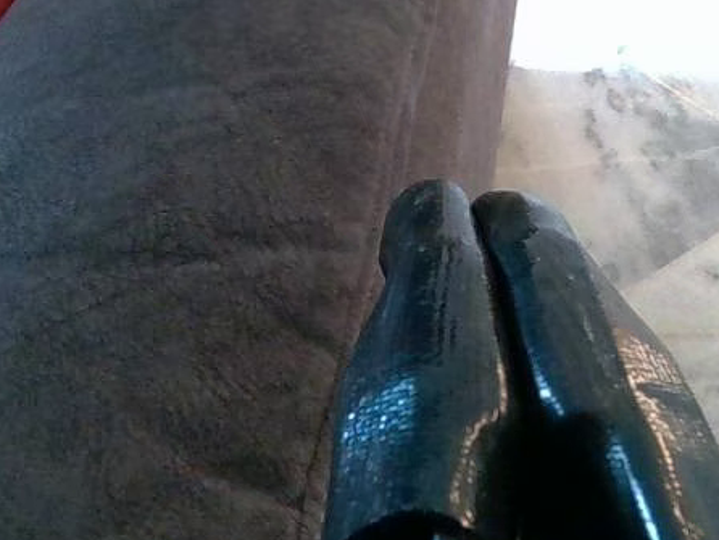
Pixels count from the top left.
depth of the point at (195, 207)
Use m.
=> About 0.177 metres.
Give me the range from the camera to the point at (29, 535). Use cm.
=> About 13.9 centimetres.
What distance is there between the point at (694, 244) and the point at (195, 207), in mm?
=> About 673 millimetres.
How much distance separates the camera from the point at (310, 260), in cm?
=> About 18.0 centimetres.
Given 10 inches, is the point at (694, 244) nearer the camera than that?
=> No.
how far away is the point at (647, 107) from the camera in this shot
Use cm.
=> About 82.3 centimetres.
